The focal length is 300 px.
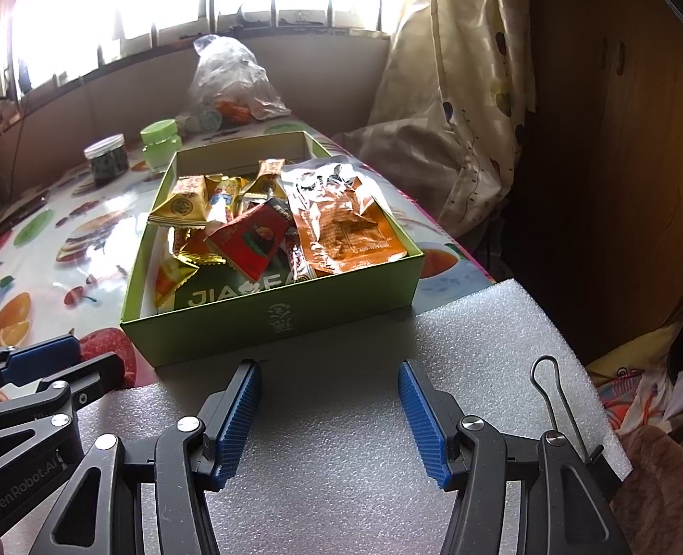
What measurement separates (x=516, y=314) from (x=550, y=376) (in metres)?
0.042

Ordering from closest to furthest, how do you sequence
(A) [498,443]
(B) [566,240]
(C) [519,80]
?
(A) [498,443] < (C) [519,80] < (B) [566,240]

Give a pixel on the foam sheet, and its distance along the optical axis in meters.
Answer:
[329,467], 0.093 meters

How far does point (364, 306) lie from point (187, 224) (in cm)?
11.5

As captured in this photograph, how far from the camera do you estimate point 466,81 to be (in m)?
0.466

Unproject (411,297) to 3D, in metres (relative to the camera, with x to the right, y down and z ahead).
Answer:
(0.038, 0.010, 0.157)

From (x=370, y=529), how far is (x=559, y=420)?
3.80 inches

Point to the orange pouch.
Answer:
(346,222)

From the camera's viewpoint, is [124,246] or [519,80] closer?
[124,246]

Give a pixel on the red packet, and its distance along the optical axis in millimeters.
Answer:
(252, 239), 164 millimeters

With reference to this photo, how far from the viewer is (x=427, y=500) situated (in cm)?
8.2

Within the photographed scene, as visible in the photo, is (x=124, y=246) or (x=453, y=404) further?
(x=124, y=246)

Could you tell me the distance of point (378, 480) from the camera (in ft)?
0.294

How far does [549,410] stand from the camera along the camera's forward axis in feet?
0.318

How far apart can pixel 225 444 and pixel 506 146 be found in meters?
0.644

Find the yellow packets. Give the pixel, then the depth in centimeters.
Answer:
[182,205], 16.6 centimeters

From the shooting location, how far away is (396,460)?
9.6 centimetres

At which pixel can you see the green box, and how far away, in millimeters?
(276, 321), 131 millimeters

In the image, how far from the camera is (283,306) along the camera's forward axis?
126 millimetres

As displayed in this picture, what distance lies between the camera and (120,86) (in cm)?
41.7

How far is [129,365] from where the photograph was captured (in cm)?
12.3

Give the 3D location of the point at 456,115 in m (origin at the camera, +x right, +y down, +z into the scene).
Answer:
(0.228, -0.318, 0.485)
